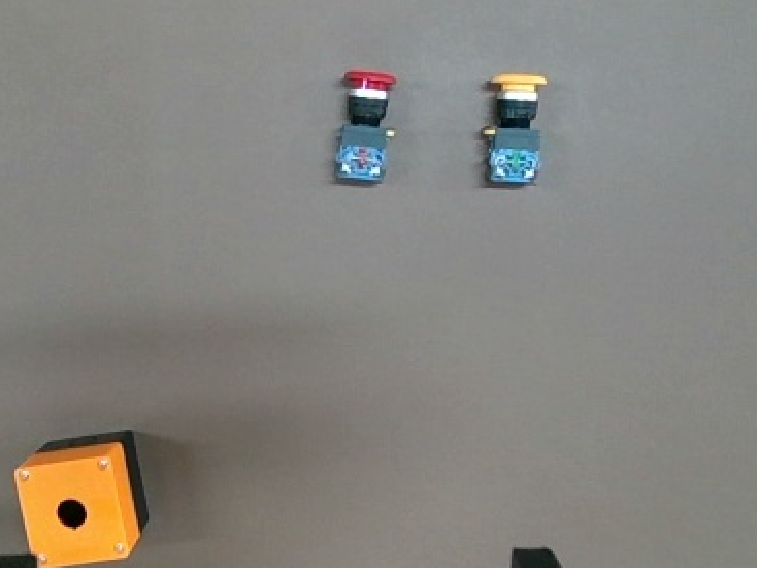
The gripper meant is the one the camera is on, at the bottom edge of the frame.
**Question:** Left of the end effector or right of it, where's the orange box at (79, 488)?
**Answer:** left

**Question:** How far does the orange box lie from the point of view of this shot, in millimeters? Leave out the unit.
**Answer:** 570

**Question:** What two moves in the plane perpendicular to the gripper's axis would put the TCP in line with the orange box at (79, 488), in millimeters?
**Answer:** 164 left / 140 down

